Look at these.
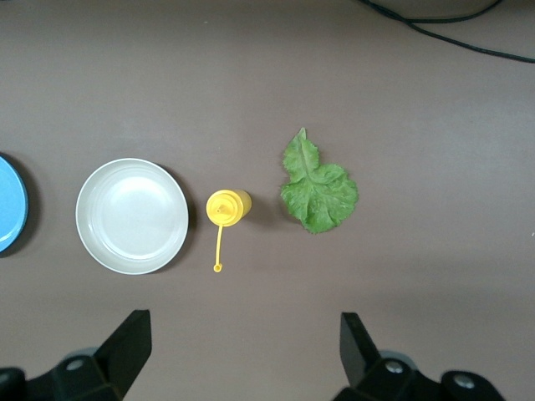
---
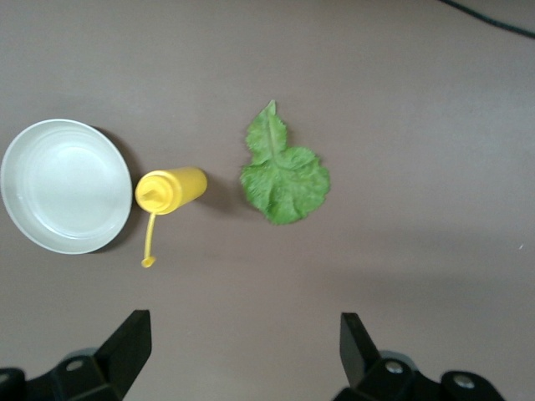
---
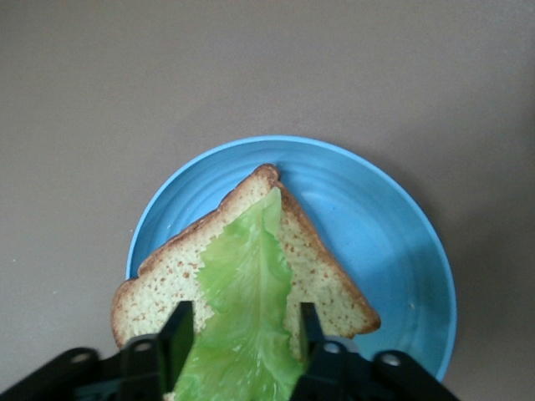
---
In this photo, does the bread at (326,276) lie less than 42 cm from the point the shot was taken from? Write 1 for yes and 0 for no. 1
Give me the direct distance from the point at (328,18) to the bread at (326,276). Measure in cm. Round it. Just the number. 16
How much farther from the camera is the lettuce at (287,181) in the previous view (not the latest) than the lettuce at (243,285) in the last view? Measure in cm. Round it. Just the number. 28
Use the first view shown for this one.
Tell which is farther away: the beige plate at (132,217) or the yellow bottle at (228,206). beige plate
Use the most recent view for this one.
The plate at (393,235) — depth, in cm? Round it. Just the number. 19
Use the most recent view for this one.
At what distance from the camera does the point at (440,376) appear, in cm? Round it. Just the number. 17
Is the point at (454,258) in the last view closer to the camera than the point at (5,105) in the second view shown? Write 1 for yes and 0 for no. 1
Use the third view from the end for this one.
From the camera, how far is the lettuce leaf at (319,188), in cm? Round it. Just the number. 53
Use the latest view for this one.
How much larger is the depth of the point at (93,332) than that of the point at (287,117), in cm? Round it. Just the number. 5
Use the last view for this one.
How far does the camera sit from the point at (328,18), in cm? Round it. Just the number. 20
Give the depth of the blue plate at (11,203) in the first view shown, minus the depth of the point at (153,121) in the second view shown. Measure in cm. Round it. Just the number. 11
